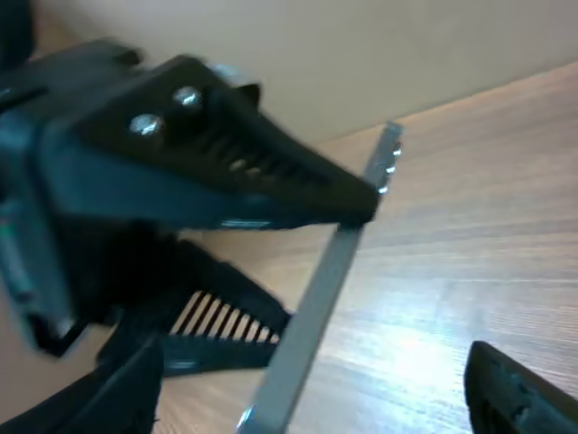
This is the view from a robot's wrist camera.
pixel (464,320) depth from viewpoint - 31.8 cm
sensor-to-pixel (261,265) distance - 62.3 cm
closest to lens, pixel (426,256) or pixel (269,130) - Pixel (269,130)
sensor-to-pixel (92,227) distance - 11.7 cm
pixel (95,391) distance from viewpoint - 7.0 cm
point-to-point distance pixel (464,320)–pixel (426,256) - 8.7 cm
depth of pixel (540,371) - 25.4 cm
